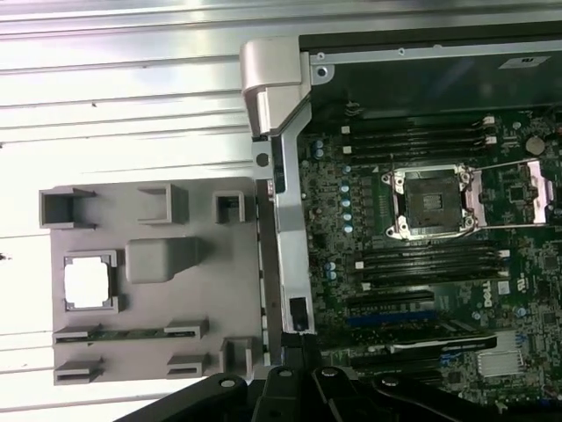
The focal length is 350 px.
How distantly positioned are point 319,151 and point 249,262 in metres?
0.136

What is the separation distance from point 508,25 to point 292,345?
0.762 feet

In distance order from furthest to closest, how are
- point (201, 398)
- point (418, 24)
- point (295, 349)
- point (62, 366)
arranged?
point (418, 24)
point (62, 366)
point (295, 349)
point (201, 398)

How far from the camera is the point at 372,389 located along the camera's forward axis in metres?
0.107

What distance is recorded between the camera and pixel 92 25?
1.252 feet

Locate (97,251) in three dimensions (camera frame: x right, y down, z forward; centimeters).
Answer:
(-18.6, 3.6, 35.4)

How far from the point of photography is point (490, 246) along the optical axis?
35.8cm

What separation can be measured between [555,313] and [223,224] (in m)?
0.362

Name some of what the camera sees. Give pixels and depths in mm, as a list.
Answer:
- dark square metal socket [429, 202]: 360 mm

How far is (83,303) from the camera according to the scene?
0.350m

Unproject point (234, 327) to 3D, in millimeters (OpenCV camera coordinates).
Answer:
(-48, 117, 367)

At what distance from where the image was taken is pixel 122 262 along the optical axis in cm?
36.4

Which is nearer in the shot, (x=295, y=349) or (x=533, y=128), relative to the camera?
(x=295, y=349)

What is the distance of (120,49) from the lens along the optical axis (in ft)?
1.250

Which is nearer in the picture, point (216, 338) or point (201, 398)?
point (201, 398)

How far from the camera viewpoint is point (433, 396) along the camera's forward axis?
100 mm

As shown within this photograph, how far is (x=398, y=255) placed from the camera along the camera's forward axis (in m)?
0.359

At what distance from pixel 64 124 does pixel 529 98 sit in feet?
1.587
